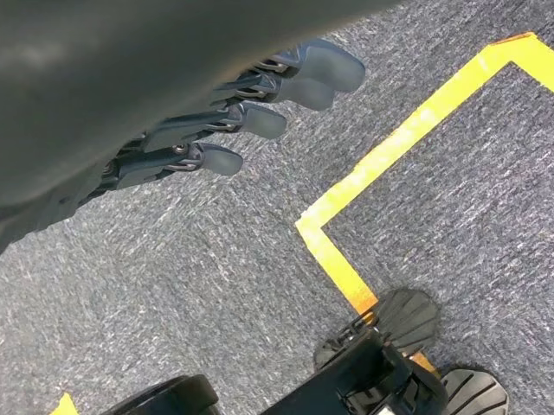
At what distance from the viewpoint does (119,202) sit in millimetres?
437

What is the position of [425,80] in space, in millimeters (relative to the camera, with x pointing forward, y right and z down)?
(318, 127, -109)

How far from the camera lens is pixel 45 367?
45.7 centimetres

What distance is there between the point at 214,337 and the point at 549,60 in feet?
1.236

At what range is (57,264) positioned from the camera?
0.467 meters

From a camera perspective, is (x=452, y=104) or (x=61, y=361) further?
(x=61, y=361)

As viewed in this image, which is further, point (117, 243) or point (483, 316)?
point (117, 243)

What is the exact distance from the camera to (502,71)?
0.969ft

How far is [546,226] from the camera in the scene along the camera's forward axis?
0.277m

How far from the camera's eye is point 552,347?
0.270 meters

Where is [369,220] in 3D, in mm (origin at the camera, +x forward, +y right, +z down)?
(323, 80, 11)

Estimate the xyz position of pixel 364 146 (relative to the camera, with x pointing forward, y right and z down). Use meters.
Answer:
(0.331, 0.078, -0.054)

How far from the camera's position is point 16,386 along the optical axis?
47.4 cm

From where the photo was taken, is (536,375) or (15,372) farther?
(15,372)

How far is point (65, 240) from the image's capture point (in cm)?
46.5

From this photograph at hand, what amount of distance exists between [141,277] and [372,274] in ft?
0.827

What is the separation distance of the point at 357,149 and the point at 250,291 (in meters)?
0.169

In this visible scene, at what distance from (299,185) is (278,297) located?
4.25 inches

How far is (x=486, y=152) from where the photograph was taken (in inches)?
11.59

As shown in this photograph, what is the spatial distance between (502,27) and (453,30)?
3.7 centimetres

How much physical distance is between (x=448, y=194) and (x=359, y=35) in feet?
0.553
